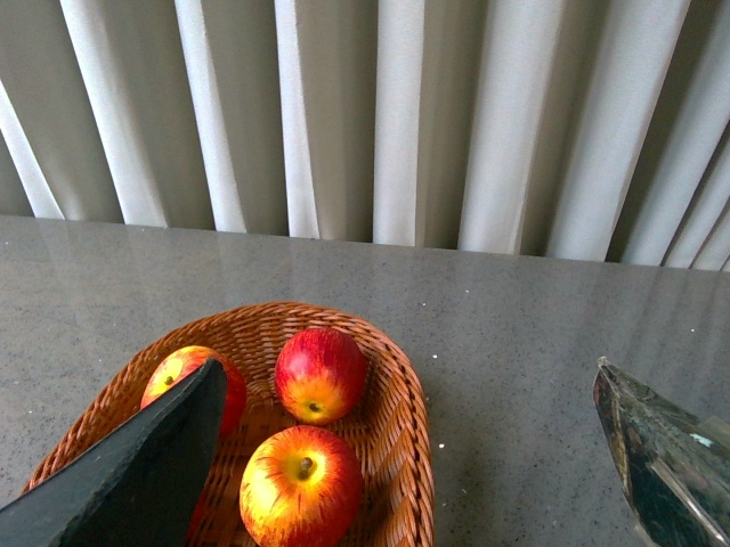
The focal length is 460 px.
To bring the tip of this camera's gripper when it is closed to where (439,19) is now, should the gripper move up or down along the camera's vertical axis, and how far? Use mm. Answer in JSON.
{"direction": "up", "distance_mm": 318}

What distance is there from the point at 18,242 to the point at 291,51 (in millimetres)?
520

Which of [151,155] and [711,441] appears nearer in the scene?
[711,441]

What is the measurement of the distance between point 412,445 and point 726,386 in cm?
35.6

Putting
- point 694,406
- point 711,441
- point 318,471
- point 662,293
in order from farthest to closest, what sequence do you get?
point 662,293 → point 694,406 → point 318,471 → point 711,441

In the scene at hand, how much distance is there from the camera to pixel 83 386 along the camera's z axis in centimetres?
42.9

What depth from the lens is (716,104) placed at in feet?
1.69

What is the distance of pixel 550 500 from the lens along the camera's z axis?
0.34 meters

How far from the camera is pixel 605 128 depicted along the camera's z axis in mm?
559

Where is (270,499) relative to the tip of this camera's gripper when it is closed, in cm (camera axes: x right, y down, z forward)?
(-5.9, 9.7, 14.1)

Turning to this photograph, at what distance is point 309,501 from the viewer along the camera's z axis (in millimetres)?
245

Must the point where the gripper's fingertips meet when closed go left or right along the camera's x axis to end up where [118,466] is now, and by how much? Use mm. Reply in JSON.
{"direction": "left", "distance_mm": 45}

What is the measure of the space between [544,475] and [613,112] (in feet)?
1.43

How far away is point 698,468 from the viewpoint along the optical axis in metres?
0.07

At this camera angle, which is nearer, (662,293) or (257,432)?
(257,432)

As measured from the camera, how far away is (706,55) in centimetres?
50.9

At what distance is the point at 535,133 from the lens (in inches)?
22.29

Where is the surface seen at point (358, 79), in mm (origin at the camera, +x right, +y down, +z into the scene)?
(-7, -257, 581)

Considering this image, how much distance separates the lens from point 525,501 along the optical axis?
0.34 m

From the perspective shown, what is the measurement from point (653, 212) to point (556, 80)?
0.755 feet

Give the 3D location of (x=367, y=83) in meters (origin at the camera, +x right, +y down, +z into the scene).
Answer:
(0.005, -0.256, 0.592)

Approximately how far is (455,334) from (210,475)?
0.940 feet

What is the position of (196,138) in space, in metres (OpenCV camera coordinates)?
(-0.245, -0.207, 0.664)

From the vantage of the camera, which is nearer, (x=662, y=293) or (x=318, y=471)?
(x=318, y=471)

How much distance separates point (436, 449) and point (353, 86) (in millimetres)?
447

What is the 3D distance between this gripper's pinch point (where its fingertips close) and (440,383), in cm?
35.1

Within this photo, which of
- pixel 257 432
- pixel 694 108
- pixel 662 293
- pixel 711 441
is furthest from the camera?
pixel 662 293
